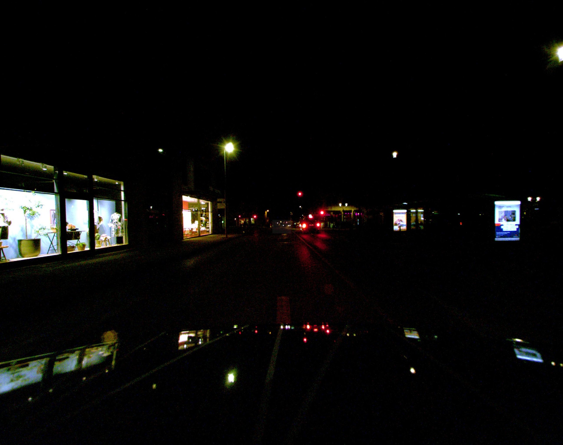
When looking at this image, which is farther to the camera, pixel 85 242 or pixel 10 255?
pixel 85 242

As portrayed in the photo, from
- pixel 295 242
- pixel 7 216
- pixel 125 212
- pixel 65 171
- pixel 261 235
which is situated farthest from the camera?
pixel 261 235

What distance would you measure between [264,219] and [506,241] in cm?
5577

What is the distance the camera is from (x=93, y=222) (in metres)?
8.68

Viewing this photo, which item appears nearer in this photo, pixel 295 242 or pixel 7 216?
pixel 7 216

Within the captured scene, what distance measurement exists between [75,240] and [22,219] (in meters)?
1.54

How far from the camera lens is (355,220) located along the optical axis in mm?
37749

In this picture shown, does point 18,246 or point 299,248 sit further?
point 299,248

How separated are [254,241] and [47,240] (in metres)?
11.1

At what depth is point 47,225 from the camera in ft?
24.8

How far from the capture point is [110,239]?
10.1 metres

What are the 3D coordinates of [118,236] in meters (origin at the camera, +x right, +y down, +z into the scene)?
(-8.29, 0.59, 9.98)

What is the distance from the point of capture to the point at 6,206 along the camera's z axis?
21.2 feet

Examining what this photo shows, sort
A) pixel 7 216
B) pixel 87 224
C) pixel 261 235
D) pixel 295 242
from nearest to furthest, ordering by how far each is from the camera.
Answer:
pixel 7 216 < pixel 87 224 < pixel 295 242 < pixel 261 235

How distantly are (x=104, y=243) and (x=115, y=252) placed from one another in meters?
0.59

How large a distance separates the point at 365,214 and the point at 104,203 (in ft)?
121

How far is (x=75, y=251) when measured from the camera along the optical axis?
26.2 ft

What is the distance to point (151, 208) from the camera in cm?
1426

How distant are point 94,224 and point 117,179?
2377 mm

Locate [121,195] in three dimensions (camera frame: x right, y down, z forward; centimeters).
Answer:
(-836, -152, 1027)

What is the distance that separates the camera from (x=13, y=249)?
21.8 feet

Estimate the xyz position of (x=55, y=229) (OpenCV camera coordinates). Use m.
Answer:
(-8.25, 0.20, 7.19)

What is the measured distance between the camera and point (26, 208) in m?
6.97
